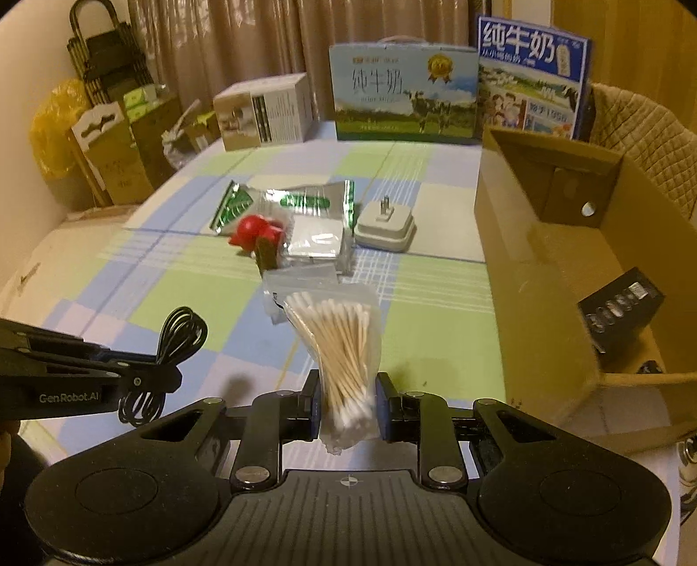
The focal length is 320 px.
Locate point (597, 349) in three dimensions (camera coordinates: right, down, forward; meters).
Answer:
(0.165, 0.041, 0.170)

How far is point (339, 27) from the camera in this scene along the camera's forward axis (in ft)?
3.762

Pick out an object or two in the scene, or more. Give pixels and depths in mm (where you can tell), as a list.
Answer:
- cable (177, 335)
- box (547, 278): 169 mm

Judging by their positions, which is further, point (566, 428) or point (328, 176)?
point (328, 176)

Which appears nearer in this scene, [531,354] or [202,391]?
[531,354]

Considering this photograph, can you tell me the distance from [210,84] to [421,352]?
1.738 metres

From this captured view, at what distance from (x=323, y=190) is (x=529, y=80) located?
444mm

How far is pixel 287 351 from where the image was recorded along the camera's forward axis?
0.954 feet

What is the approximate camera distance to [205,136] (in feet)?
3.380

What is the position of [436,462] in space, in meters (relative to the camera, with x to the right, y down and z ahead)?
(0.019, 0.037, 0.060)

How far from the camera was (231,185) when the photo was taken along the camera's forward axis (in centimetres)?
44.9

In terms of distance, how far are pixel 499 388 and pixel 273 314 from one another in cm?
22.0

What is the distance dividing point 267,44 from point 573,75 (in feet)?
4.545

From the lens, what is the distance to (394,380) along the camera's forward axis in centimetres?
26.2

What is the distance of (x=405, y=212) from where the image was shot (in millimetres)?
382

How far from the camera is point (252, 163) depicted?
59.1cm

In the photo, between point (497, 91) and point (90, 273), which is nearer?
point (90, 273)

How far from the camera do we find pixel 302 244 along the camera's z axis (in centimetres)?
35.3
